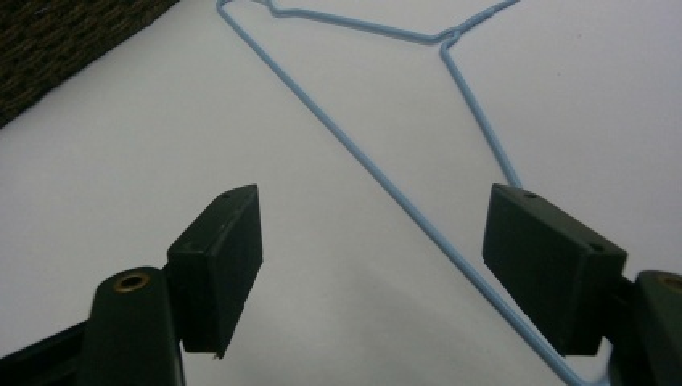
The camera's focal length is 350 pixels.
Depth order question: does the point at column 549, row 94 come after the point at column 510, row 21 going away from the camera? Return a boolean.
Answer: false
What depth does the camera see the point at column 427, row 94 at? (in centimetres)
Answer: 23.5 centimeters
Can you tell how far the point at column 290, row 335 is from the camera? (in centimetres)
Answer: 17.7 centimeters
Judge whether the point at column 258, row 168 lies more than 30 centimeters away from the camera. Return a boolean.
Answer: false
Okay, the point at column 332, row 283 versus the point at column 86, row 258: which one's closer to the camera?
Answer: the point at column 332, row 283
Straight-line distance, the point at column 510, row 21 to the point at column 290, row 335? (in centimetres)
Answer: 25.8 centimeters
